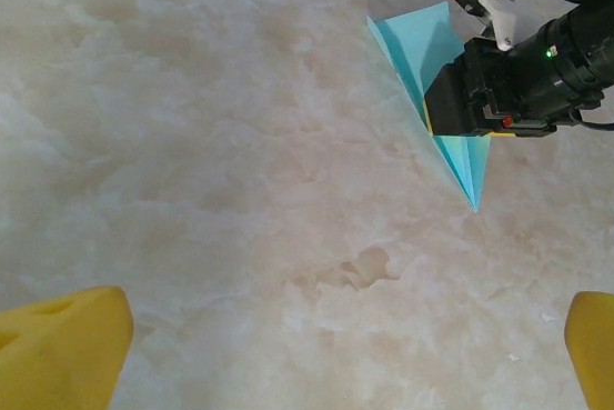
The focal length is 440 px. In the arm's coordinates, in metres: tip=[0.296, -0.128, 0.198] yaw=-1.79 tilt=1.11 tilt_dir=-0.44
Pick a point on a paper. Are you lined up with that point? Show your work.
Paper: at (420, 42)
Going straight down, the gripper lands at: (203, 395)
Offset right in the picture ≈ 0.136 m
Offset up in the picture ≈ 0.296 m
Picture right, in the arm's axes = (cos(yaw), sin(yaw)) = (cos(-1.79), sin(-1.79)) = (-0.217, -0.976)
Picture up, in the arm's axes = (-sin(yaw), cos(yaw)) = (0.976, -0.217)
Move = offset right × picture right + offset up × picture up = 0.136 × (-0.217, -0.976) + 0.296 × (0.976, -0.217) = (0.259, -0.197) m
Target = tip + move = (0.296, -0.128) + (0.259, -0.197) = (0.555, -0.325) m
Distance to move = √(0.259² + (-0.197)²) = 0.325 m
Lined up (within 0.02 m)? 0.325 ≥ 0.02, so no
